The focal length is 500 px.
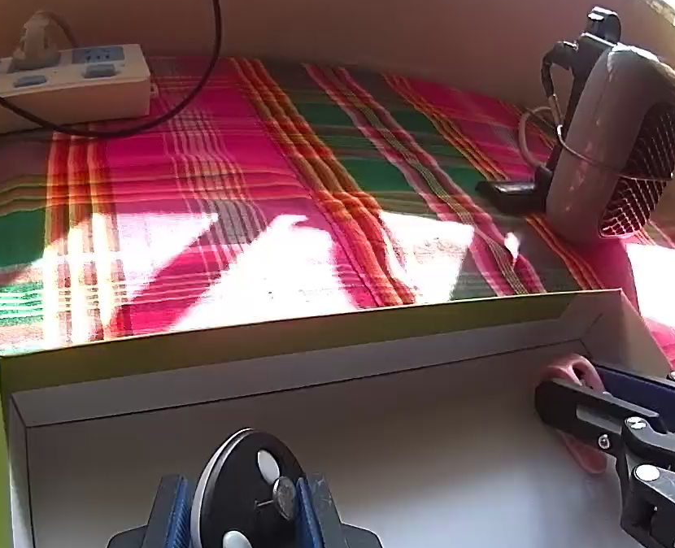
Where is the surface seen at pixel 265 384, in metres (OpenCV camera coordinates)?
(-0.022, 0.034, 0.149)

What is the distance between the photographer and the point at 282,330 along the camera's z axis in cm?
13.6

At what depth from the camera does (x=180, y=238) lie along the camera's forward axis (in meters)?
0.199

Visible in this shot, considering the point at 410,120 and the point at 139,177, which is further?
the point at 410,120

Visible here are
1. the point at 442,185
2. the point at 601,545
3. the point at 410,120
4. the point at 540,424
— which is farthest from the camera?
the point at 410,120

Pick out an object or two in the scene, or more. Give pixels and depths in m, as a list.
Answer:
- white box (404, 371): 0.177 m
- black disc (250, 525): 0.098 m
- plaid cloth (160, 200): 0.216 m

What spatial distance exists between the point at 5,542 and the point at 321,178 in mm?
225

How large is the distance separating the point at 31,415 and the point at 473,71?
500 millimetres

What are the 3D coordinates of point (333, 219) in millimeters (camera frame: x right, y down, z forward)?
(-2, -26, 238)

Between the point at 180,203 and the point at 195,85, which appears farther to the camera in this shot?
the point at 195,85

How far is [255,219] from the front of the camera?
22.1 centimetres

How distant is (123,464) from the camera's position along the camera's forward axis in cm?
12.2

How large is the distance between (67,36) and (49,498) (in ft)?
1.143

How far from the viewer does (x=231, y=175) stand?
0.244m

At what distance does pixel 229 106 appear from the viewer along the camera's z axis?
308 millimetres

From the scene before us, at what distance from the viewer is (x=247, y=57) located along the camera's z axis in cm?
39.6

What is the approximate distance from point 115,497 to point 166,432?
0.025m

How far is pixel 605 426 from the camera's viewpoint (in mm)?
148
